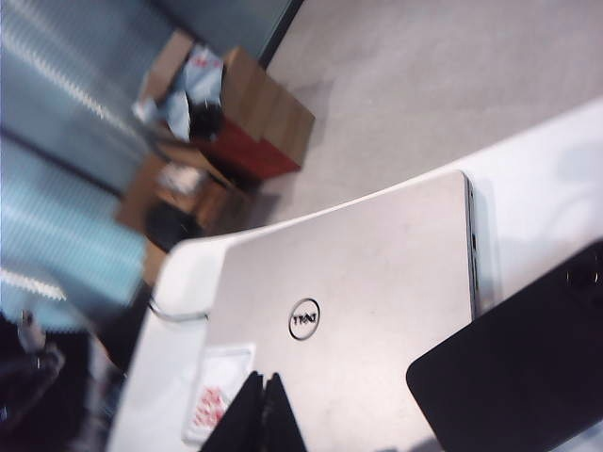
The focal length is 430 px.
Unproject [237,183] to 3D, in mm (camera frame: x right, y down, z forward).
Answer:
(-329, -198, 2038)

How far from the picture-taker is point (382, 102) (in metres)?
1.645

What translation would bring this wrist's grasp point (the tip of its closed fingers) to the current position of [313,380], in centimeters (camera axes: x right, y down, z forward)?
(1.4, 9.6, 26.8)

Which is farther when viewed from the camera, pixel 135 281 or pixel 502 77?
pixel 135 281

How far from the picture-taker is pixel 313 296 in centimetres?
40.9

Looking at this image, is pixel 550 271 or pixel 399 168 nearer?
pixel 550 271

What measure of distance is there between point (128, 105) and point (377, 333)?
216.9 cm

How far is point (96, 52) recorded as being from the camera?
2.045 metres

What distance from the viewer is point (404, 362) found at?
0.314 meters

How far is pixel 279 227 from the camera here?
513mm

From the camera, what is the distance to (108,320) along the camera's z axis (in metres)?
2.243

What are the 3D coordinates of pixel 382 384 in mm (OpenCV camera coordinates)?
(56, 119, 318)

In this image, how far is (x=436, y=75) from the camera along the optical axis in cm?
149.7

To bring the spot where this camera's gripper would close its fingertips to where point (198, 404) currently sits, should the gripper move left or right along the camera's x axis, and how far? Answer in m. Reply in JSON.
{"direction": "left", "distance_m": 0.107}

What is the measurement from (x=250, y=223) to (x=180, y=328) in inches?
52.15

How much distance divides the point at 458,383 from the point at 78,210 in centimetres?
219.0

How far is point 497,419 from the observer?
0.820 feet

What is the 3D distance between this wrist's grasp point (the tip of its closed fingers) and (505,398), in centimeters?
21.1

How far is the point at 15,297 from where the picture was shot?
1.974 metres

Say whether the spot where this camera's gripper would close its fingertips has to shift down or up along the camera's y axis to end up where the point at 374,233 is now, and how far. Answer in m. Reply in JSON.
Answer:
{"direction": "up", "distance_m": 0.029}

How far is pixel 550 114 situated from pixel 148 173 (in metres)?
1.836

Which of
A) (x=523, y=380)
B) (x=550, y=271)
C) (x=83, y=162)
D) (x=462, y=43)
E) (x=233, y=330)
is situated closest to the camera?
(x=523, y=380)

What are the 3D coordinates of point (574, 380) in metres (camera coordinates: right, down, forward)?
(0.148, 0.087, 0.238)

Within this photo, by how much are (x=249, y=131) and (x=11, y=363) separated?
1.462 metres

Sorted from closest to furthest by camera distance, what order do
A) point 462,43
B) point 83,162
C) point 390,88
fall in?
point 462,43 → point 390,88 → point 83,162

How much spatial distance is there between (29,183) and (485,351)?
2.191 m

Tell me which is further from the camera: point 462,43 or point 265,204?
point 265,204
